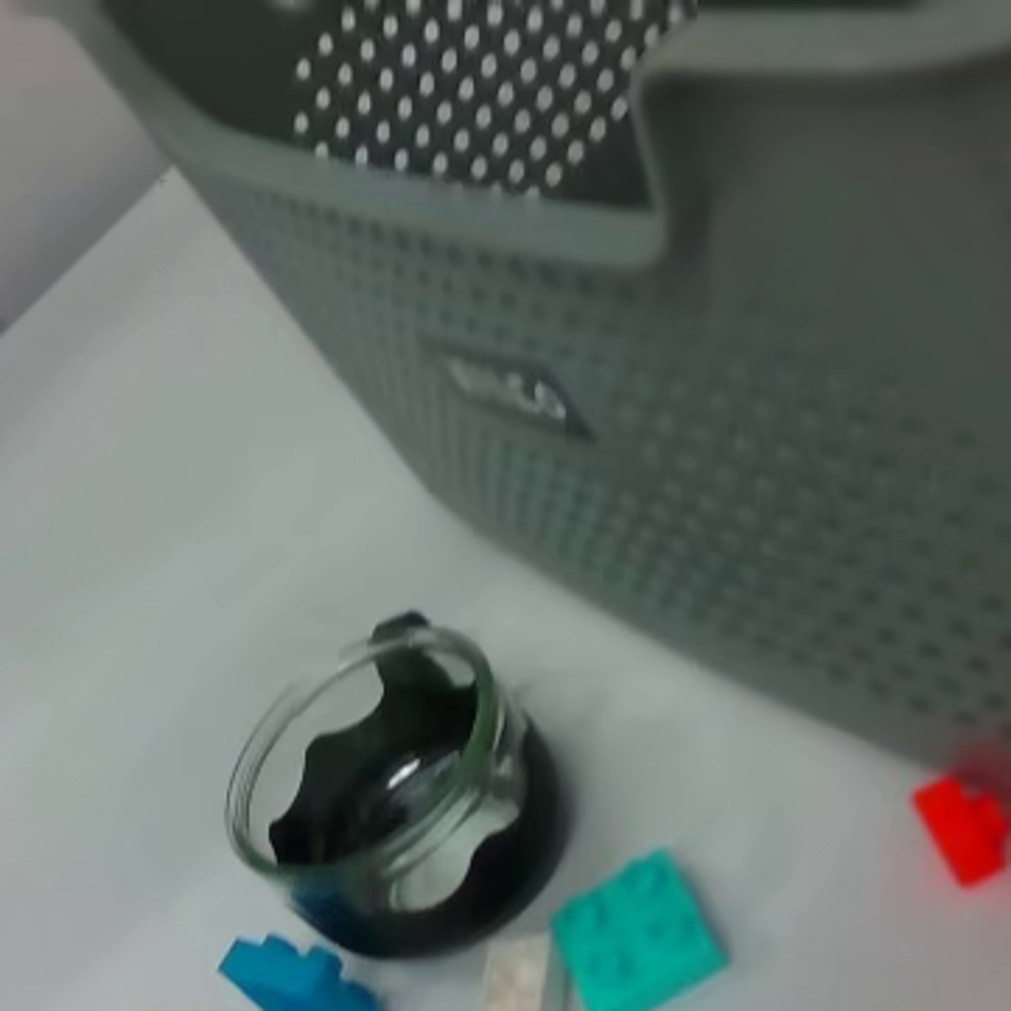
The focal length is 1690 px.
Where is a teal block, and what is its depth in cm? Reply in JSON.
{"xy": [634, 939], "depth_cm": 37.5}
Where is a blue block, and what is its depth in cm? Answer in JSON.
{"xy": [303, 992], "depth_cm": 39.8}
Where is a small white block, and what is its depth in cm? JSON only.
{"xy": [522, 981], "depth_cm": 38.5}
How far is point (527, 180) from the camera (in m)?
0.541
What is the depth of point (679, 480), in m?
0.331
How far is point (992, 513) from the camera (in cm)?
25.9
